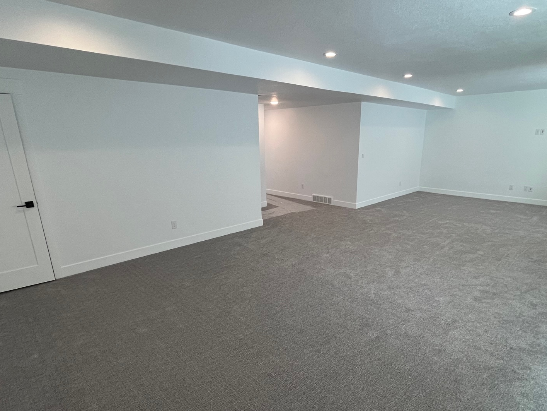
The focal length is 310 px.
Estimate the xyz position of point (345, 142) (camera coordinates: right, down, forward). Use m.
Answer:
(1.58, -1.30, 6.69)

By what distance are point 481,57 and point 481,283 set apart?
2.78 m

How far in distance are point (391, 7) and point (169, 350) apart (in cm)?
315

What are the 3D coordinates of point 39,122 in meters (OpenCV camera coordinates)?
(-2.44, -0.84, 3.52)

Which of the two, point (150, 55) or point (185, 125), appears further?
point (185, 125)

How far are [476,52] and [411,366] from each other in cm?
362

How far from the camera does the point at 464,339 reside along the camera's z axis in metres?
2.33

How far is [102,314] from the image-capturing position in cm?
293

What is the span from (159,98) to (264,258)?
2.49 metres

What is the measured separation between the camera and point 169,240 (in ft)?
15.1

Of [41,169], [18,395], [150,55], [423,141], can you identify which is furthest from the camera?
[423,141]

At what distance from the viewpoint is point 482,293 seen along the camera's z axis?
3.03 m

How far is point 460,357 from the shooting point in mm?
2135

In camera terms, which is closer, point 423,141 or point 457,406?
point 457,406

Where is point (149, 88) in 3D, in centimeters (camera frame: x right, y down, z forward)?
(-153, -143, 414)

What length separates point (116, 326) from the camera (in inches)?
107

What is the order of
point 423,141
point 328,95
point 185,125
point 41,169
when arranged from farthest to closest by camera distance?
point 423,141 → point 328,95 → point 185,125 → point 41,169

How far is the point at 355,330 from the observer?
8.20 ft

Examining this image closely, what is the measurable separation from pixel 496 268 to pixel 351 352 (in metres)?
2.57

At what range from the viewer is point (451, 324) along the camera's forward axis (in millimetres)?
2529

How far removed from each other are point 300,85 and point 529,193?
6362 millimetres

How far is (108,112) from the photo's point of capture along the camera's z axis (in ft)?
12.8
